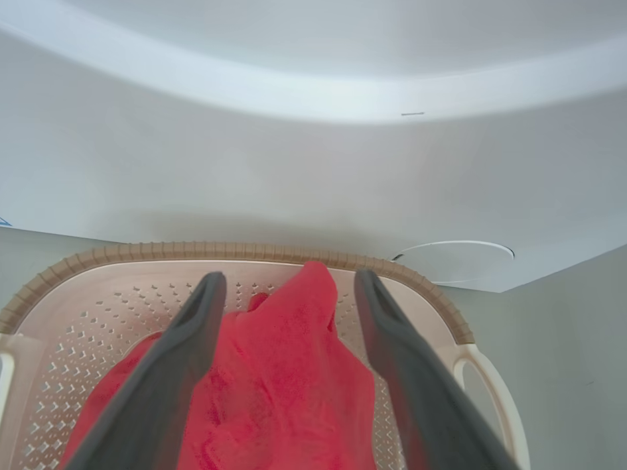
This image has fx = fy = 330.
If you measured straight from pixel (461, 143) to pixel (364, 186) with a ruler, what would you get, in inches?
approx 2.2 inches
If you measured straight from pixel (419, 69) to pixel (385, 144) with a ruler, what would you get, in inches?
approx 1.5 inches
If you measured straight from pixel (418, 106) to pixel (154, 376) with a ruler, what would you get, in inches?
approx 5.8 inches
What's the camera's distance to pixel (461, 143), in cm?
I'd estimate 16.4 centimetres.
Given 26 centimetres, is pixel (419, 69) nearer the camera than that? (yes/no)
yes
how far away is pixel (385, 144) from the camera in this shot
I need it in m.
0.166 metres from the camera.
